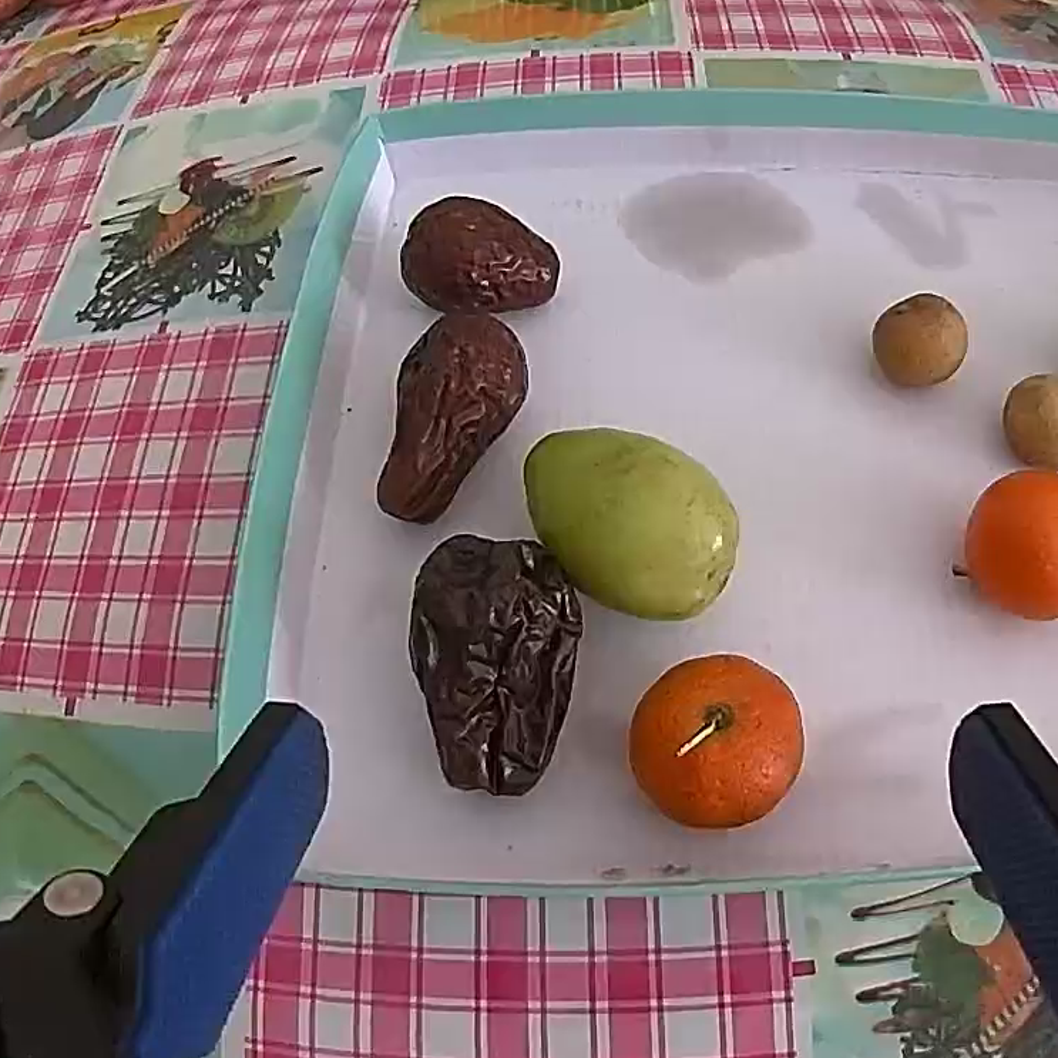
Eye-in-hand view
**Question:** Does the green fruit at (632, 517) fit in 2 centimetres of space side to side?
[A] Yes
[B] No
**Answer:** B

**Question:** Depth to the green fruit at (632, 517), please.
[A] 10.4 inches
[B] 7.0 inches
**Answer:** B

